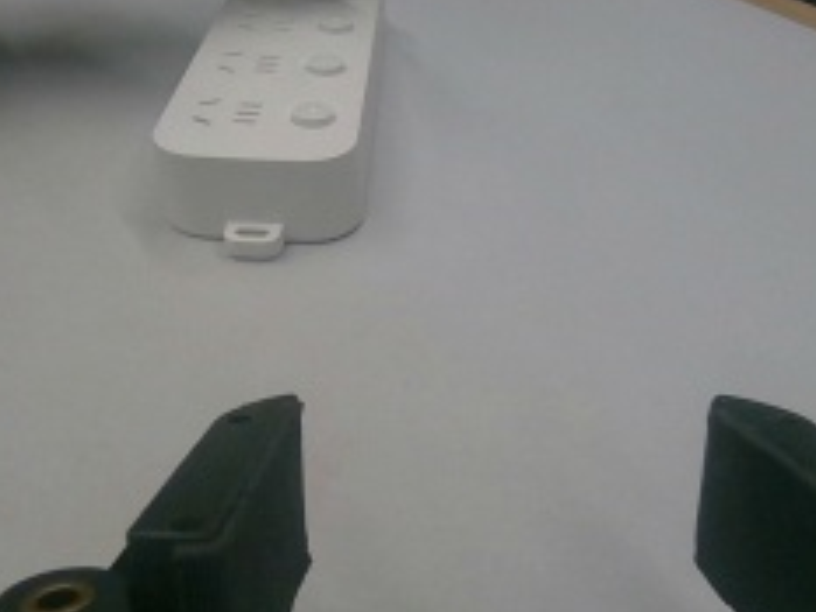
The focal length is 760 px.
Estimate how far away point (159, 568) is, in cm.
7.1
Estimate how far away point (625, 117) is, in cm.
34.0
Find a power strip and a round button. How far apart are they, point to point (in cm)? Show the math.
Power strip: pixel (264, 138), depth ≈ 24.7 cm
Round button: pixel (313, 113), depth ≈ 25.8 cm
Gap in the image plane ≈ 1.9 cm
Depth gap = 25.8 - 24.7 = 1.1 cm
Total distance = √(gap in the image plane² + depth gap²) = √(1.9² + 1.1²) = 2.2 cm
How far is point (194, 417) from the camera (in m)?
0.202
